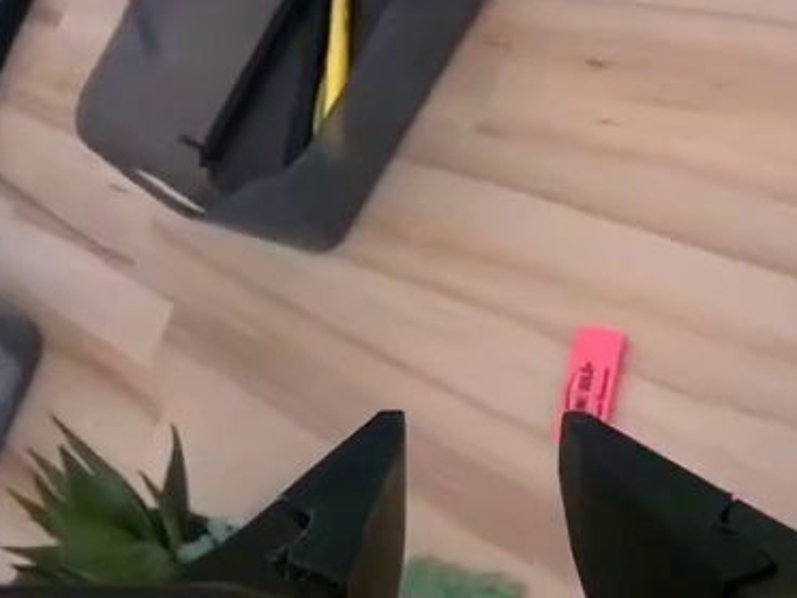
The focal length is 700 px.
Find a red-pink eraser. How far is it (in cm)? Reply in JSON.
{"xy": [594, 378], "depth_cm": 27.8}
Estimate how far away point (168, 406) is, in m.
0.40
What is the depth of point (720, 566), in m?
0.06
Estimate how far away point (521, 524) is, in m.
0.28
